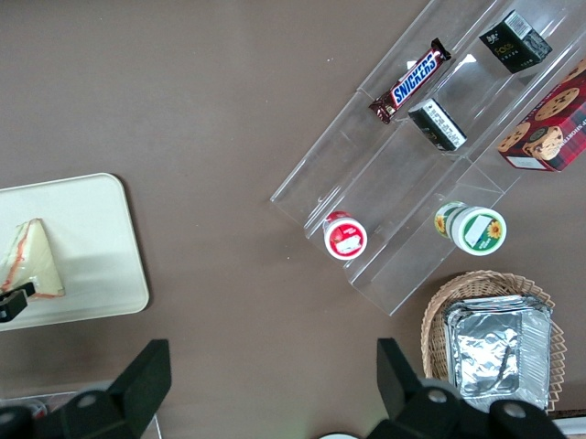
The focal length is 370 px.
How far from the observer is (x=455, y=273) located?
0.645 metres

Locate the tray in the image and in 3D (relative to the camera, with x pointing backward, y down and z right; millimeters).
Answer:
(100, 237), at (-634, 36, -344)

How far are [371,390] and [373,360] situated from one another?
6.3 cm

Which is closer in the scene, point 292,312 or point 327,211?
point 327,211

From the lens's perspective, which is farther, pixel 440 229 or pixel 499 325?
pixel 499 325

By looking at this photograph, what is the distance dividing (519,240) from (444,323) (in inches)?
7.57

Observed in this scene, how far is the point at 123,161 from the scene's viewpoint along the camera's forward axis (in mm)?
609

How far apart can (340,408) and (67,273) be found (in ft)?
1.832

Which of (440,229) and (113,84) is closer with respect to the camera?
(440,229)

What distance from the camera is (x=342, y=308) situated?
65.4 cm

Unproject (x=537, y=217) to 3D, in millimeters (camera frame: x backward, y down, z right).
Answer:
(-618, 1, 404)

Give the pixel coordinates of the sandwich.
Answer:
(34, 262)

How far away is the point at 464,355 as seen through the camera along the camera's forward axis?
0.588m

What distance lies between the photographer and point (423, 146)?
1.950 ft

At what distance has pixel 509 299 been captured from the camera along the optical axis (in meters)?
0.581

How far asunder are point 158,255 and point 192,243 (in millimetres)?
65

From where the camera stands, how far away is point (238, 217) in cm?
62.5

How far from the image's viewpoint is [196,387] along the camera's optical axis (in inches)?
27.06

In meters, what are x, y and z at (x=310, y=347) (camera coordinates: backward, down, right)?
(-0.668, 0.242, 0.022)
